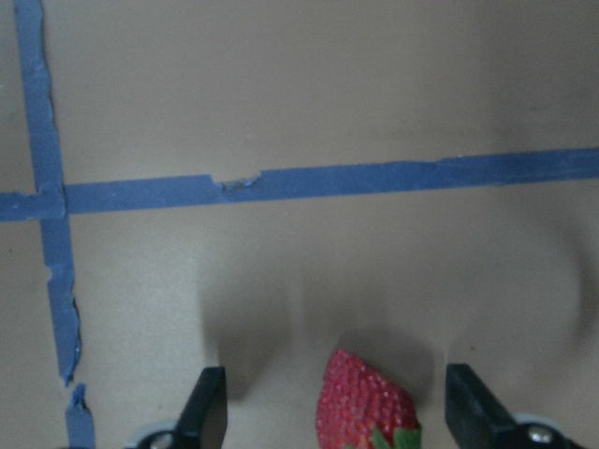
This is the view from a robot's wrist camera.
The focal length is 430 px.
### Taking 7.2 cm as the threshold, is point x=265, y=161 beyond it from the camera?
Yes.

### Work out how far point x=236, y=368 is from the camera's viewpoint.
15.1 cm.

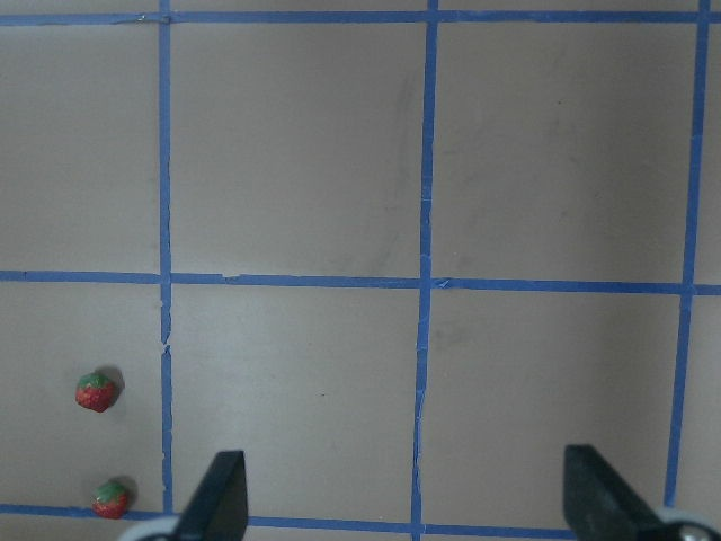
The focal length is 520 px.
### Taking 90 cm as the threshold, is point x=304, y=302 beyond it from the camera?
No.

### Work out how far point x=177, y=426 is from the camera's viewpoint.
50.3 cm.

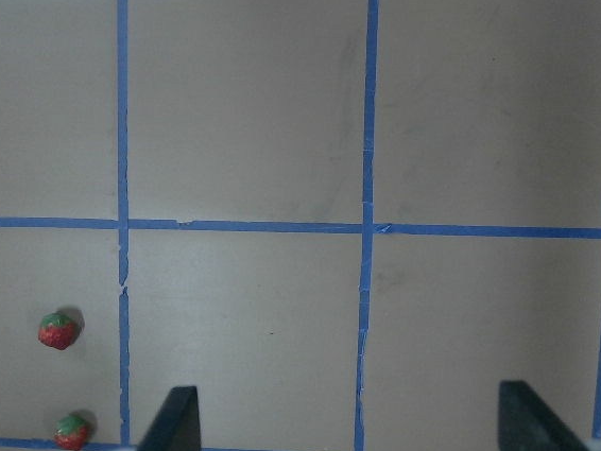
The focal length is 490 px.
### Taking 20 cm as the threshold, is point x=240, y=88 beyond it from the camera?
Yes.

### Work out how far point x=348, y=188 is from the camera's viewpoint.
47.8 cm.

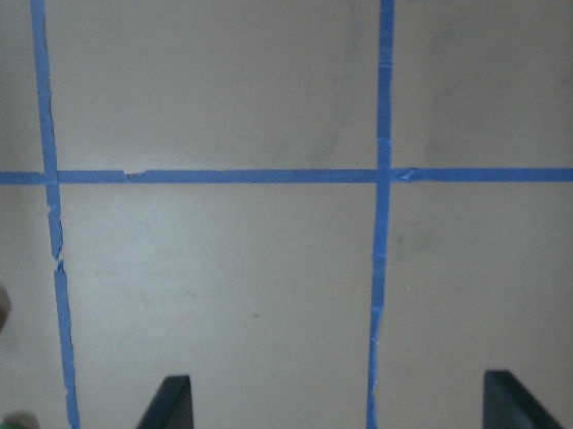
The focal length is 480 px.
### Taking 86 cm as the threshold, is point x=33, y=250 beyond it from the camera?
No.

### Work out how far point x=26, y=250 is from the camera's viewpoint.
36.9 cm.

